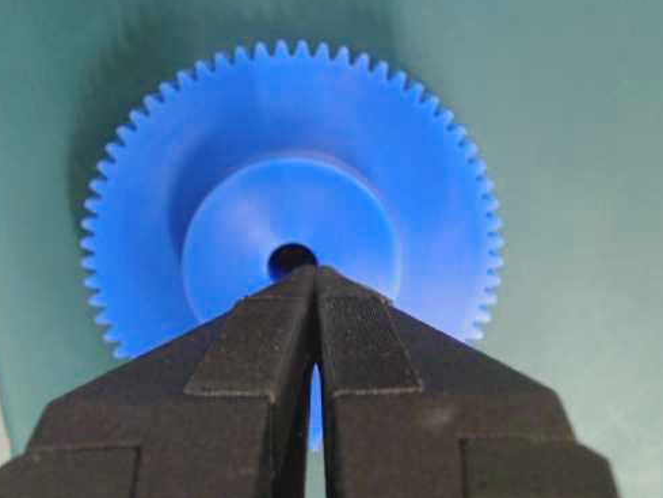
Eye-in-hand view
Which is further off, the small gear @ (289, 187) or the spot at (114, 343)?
spot at (114, 343)
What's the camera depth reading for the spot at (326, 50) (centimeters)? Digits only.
20.1
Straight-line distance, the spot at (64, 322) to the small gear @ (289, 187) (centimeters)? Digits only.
7.6
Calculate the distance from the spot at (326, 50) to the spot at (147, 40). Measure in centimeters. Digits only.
4.6
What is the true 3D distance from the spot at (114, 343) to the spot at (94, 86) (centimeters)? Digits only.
6.7
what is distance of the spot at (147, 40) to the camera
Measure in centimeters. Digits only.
21.2
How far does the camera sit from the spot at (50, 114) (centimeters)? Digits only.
21.6
